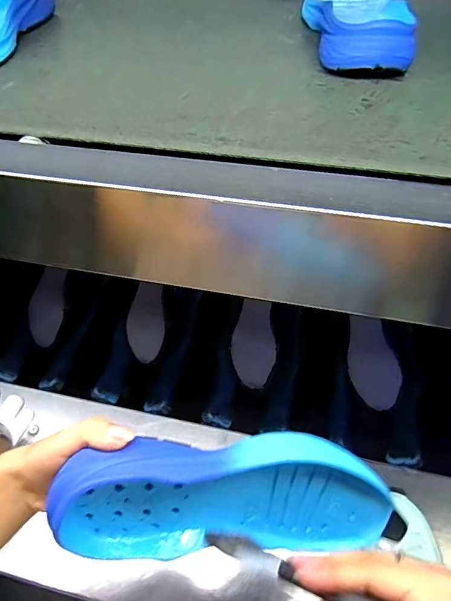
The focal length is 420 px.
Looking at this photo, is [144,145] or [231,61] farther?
[231,61]

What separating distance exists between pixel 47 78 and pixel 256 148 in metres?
0.23

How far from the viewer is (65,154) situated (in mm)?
320

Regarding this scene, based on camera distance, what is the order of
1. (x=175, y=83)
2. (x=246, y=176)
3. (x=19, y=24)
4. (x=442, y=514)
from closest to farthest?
(x=246, y=176), (x=175, y=83), (x=19, y=24), (x=442, y=514)

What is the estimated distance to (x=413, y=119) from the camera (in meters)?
0.35

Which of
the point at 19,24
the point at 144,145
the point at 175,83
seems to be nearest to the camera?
the point at 144,145

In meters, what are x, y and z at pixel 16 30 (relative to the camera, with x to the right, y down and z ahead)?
(-0.222, -0.286, 0.436)

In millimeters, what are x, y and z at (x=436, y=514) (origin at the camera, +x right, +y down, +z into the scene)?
(265, 272, 556)

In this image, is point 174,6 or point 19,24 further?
point 174,6

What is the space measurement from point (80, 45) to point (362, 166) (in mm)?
339

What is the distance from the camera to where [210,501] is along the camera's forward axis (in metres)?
0.30

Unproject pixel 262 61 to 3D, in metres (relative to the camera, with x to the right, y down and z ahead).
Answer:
(0.034, -0.232, 0.423)

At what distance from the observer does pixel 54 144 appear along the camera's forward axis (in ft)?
1.11

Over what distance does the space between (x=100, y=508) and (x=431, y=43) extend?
518 millimetres

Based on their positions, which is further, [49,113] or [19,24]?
[19,24]

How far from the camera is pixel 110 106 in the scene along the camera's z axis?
0.37 m

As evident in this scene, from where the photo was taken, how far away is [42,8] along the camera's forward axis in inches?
18.68

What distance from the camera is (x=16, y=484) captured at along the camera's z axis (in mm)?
291

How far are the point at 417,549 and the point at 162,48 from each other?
2.058ft

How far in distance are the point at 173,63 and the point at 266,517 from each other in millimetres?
418

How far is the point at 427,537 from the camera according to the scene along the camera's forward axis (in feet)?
1.68

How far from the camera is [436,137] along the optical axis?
334 mm

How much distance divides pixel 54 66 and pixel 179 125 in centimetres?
17.7
